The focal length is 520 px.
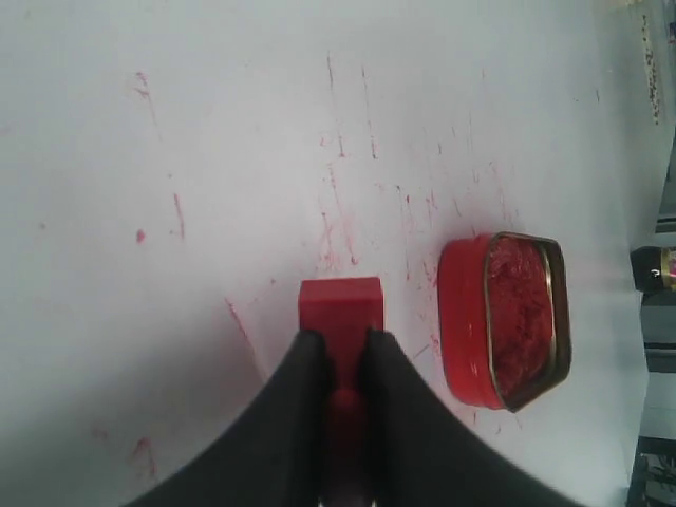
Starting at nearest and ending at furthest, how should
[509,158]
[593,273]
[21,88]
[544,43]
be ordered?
[21,88] < [509,158] < [544,43] < [593,273]

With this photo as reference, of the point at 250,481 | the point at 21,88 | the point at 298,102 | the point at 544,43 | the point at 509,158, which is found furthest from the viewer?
the point at 544,43

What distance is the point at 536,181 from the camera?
0.385 metres

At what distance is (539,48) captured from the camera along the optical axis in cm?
43.1

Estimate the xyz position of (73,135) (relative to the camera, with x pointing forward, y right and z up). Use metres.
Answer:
(0.114, -0.057, 0.020)

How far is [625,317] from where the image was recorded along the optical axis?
61.8 centimetres

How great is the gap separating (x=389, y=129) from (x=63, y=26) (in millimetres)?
132

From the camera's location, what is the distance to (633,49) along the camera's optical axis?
97.3cm

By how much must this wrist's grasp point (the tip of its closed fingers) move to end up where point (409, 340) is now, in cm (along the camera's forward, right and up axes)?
(9.4, 2.8, -1.4)

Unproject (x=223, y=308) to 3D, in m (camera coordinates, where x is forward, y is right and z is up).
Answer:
(0.140, -0.030, -0.021)

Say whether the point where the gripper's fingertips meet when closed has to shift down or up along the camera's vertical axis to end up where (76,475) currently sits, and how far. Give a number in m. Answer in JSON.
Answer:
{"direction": "down", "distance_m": 0.018}

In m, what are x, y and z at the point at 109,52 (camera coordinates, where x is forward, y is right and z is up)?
(0.124, -0.054, 0.042)

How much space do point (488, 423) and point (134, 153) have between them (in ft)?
0.732

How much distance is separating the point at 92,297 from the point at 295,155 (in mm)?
79

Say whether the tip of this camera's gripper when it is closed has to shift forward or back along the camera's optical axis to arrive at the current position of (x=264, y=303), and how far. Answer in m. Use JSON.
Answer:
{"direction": "forward", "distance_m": 0.032}

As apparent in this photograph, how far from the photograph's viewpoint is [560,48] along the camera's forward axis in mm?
495

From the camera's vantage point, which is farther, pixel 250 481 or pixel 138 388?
pixel 138 388

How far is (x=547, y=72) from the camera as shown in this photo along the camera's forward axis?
1.463 feet

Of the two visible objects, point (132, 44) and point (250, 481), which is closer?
point (250, 481)

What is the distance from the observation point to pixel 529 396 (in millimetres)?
257

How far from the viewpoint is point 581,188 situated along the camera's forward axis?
51.0 cm

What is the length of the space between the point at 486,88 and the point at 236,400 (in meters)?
0.252

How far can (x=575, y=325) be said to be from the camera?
430mm

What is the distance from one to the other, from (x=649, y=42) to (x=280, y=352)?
52.77 inches

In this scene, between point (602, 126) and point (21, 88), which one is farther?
point (602, 126)

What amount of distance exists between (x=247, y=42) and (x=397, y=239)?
97 millimetres

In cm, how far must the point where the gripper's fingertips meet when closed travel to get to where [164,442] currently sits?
4.5
